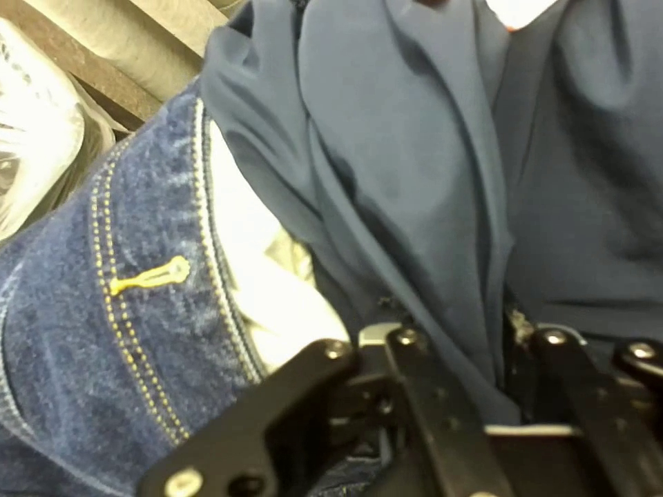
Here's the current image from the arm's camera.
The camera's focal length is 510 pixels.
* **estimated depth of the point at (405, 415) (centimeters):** 10.0
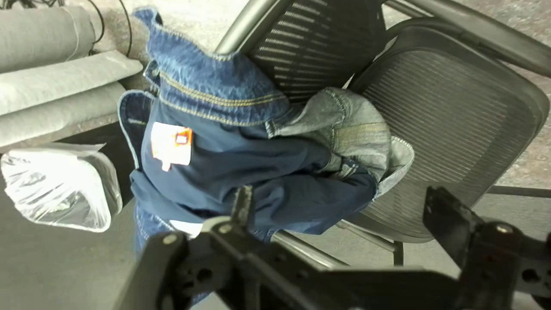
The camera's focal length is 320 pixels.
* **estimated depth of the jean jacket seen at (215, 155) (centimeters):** 32.8
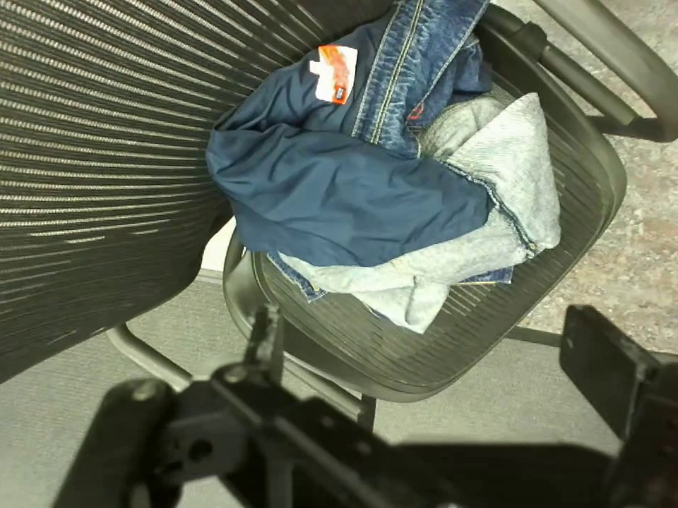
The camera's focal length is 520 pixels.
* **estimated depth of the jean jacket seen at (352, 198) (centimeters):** 48.5
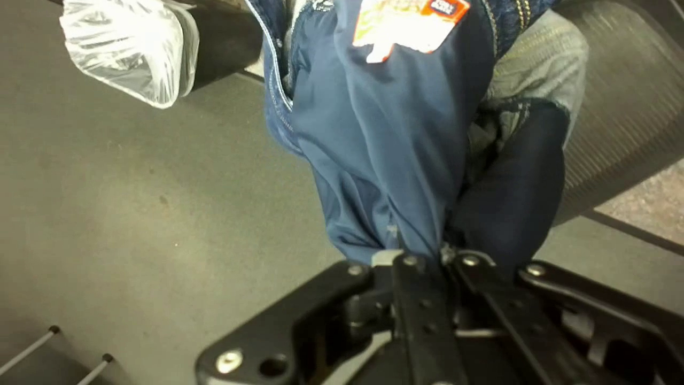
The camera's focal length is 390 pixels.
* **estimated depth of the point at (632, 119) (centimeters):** 80.7
